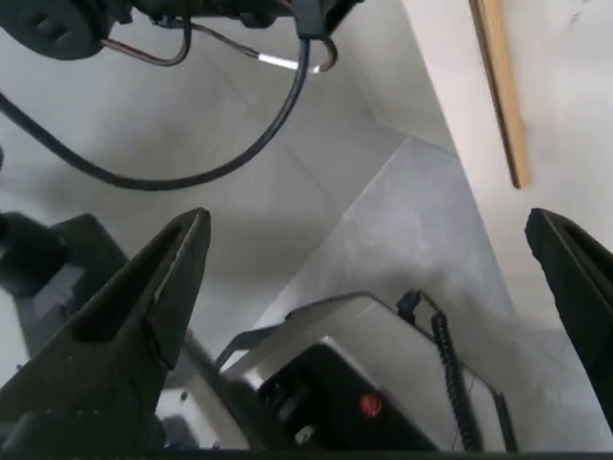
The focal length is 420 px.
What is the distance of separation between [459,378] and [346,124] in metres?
0.555

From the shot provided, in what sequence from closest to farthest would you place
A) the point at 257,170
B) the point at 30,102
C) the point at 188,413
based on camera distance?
the point at 188,413 → the point at 30,102 → the point at 257,170

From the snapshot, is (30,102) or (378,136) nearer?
(30,102)

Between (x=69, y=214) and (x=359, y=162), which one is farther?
(x=359, y=162)

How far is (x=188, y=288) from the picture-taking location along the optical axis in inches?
5.54

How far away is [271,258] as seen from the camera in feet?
3.171

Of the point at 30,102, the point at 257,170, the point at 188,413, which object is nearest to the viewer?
the point at 188,413

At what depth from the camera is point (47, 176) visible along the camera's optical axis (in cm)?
65.2

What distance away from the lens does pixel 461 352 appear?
66.7 cm

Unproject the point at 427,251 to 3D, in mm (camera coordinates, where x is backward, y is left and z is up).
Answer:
(-787, -231, -40)

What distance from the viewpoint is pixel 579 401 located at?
1.799ft

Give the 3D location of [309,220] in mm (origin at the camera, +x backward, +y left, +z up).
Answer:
(-974, -9, 23)

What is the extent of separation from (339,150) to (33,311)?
63.0 centimetres

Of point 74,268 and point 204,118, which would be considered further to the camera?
point 204,118

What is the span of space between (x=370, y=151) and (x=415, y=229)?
0.251 meters

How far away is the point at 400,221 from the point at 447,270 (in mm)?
158

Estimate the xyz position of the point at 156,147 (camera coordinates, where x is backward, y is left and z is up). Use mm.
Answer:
(-708, 244, 136)

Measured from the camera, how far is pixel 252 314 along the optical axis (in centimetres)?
102.1

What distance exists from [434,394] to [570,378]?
19.4 centimetres

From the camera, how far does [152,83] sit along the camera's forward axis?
2.149ft

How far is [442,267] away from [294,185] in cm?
35.3

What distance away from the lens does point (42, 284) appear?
48.1 cm

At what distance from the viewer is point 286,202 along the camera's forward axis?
91.3 cm
